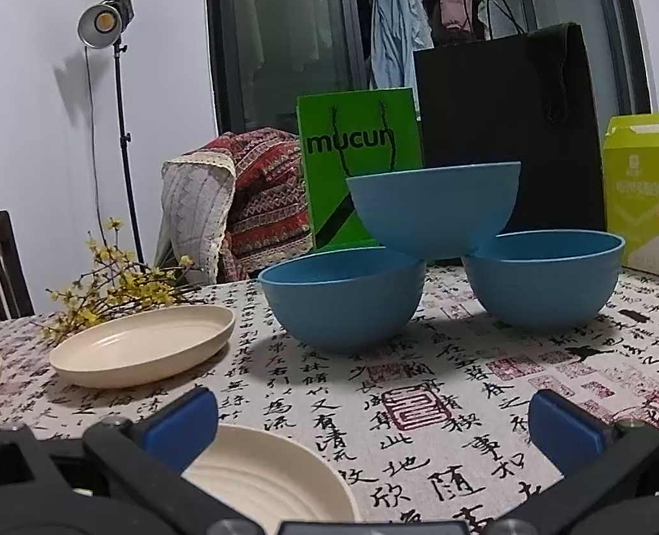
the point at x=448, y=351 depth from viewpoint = 39cm.
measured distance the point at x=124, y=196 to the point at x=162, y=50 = 70cm.
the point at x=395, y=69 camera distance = 276cm.
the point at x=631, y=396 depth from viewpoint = 25cm.
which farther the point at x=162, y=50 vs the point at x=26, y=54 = The point at x=162, y=50.
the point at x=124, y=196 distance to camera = 200cm.
